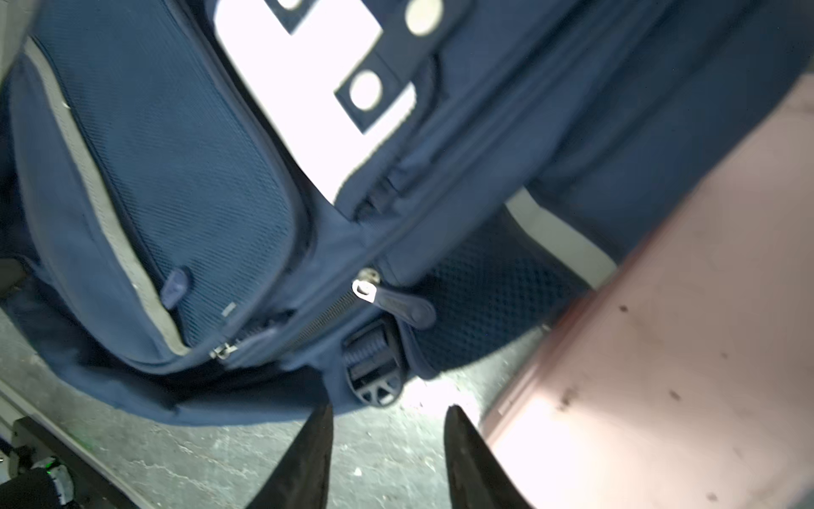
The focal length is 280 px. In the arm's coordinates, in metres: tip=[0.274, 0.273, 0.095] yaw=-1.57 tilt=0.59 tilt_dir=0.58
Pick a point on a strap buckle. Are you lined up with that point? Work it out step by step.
Strap buckle: at (374, 368)
Where the gripper would land: (413, 376)
Gap right in the image ~ -0.019 m
Gap up in the image ~ 0.001 m
Image right, in the arm's axes = (cos(yaw), sin(yaw)) = (cos(-1.57), sin(-1.57)) = (0.001, -1.000)
Image up, in the arm's axes = (-sin(yaw), cos(yaw)) = (1.000, 0.001)
Move = gap right * image right + gap up * image up = -0.019 * (0.001, -1.000) + 0.001 * (1.000, 0.001) = (0.001, 0.019) m
Target = tip + move = (0.274, 0.273) + (0.001, 0.019) = (0.275, 0.292) m
Distance to move = sqrt(0.001**2 + 0.019**2) = 0.019 m
Lined up (within 0.02 m)? 0.019 < 0.02, so yes
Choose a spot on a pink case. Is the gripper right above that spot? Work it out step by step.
Pink case: at (660, 352)
Where the gripper would land: (413, 376)
Gap right in the image ~ 0.097 m
Gap up in the image ~ 0.013 m
Image right, in the arm's axes = (cos(yaw), sin(yaw)) = (cos(-1.57), sin(-1.57)) = (0.001, -1.000)
Image up, in the arm's axes = (-sin(yaw), cos(yaw)) = (1.000, 0.001)
Move = gap right * image right + gap up * image up = 0.097 * (0.001, -1.000) + 0.013 * (1.000, 0.001) = (0.013, -0.097) m
Target = tip + move = (0.274, 0.273) + (0.013, -0.097) = (0.287, 0.176) m
Distance to move = sqrt(0.013**2 + (-0.097)**2) = 0.098 m
Lined up (within 0.02 m)? 0.098 >= 0.02, so no
